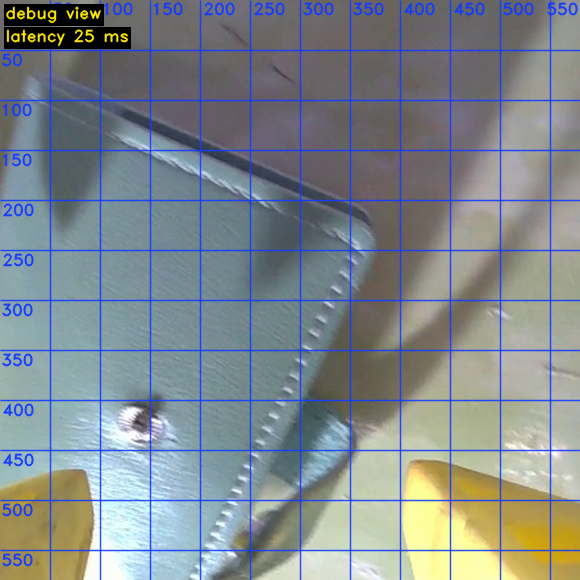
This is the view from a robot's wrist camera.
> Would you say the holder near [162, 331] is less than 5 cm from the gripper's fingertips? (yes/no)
yes
